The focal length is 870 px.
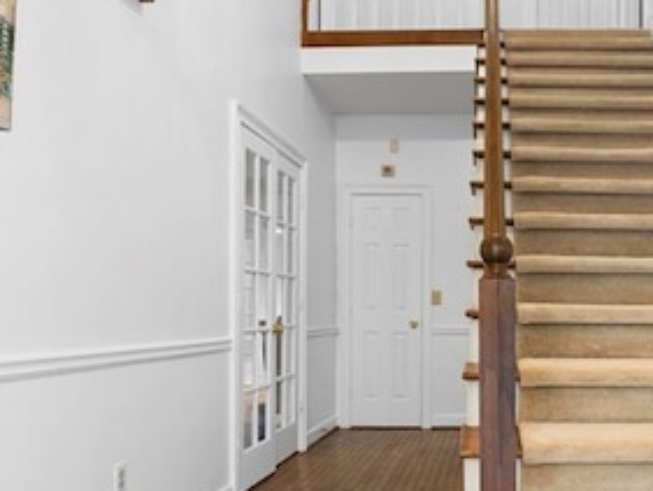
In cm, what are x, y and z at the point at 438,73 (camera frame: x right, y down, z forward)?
(77, -116, 601)

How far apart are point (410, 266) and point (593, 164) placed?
10.9ft

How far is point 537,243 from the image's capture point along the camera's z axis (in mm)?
3386

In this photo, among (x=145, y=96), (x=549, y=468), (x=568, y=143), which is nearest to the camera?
(x=549, y=468)

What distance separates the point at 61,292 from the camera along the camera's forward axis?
9.22ft

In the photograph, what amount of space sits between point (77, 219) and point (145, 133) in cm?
66

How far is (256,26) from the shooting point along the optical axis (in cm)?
507

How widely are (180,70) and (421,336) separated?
3681 mm

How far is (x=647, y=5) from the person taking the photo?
20.5 feet

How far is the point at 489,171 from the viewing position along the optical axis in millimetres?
2698

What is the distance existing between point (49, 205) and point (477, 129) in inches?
89.9

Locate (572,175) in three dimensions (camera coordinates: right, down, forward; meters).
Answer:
(1.11, -0.32, 3.86)

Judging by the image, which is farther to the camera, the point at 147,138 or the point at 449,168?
the point at 449,168

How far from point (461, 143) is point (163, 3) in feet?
12.3

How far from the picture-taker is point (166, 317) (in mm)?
3643

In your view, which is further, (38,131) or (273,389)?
(273,389)

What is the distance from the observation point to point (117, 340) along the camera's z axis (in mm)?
3190

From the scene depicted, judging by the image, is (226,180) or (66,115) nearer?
(66,115)

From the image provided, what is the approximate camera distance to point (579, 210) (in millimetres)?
3607

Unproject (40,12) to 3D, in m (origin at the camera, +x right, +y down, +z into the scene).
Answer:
(-0.79, -0.66, 2.78)

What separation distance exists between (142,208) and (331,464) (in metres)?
2.52

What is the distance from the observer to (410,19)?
24.2 feet

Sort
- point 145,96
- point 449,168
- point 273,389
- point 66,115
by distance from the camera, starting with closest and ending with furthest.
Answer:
1. point 66,115
2. point 145,96
3. point 273,389
4. point 449,168
